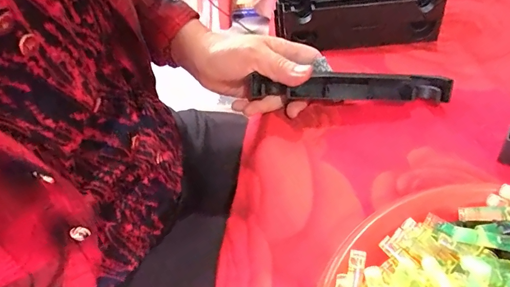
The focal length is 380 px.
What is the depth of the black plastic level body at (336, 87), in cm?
38.8
